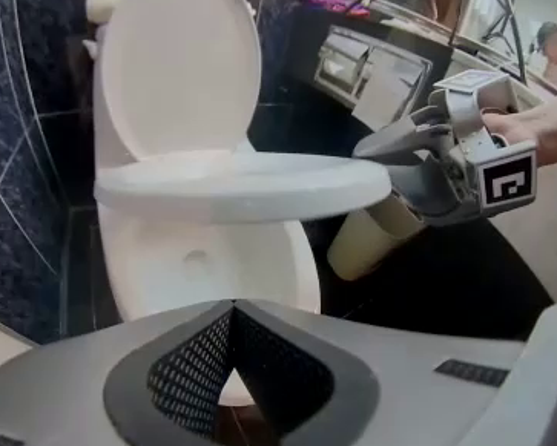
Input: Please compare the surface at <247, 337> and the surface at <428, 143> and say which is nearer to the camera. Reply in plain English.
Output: The surface at <247, 337> is nearer.
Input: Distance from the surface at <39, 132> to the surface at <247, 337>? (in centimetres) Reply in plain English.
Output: That's roughly 82.3 cm.
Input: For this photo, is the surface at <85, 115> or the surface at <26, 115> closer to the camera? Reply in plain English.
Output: the surface at <26, 115>
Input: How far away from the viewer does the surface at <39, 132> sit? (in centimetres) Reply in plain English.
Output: Roughly 42.7 cm from the viewpoint.
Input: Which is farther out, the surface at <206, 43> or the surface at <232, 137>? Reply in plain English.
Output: Farther: the surface at <232, 137>
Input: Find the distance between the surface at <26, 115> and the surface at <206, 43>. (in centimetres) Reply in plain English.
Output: Around 53.3 cm.
